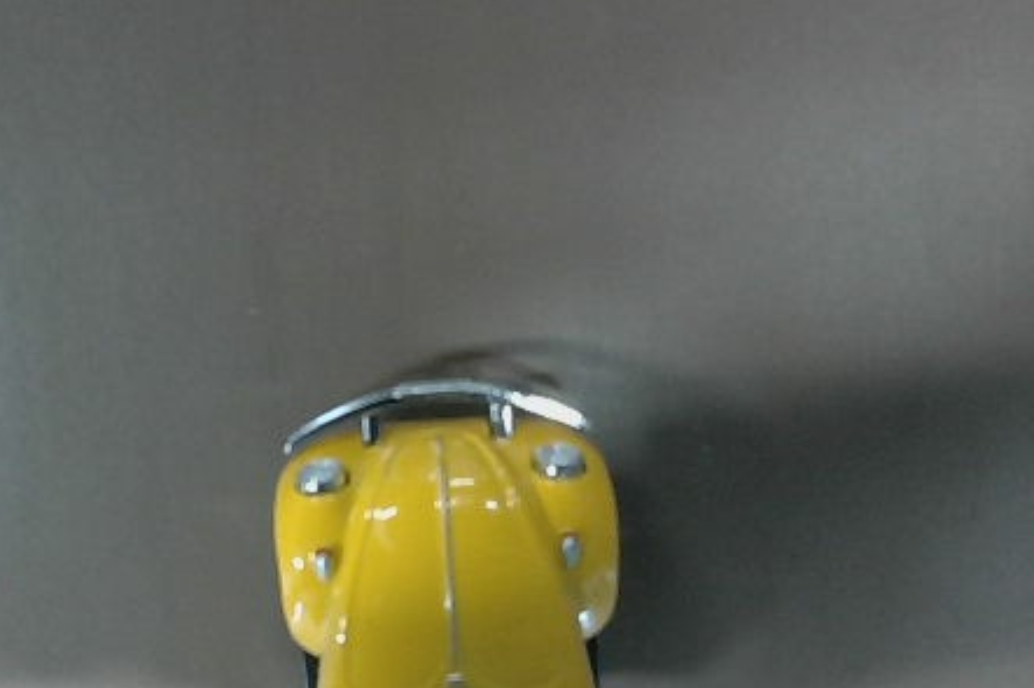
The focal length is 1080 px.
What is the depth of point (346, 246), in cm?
16.5
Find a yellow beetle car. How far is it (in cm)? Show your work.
Location: (446, 507)
Opposite edges: (312, 684), (594, 682)
Apparent span = sqrt((594 - 312)^2 + (684 - 682)^2) = 282 px
Real span: about 3.6 cm
Distance = focal length * real span / apparent span = 1080 * 3.6 / 282 = 13.8 cm
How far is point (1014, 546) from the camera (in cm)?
17.4
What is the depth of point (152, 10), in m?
0.157
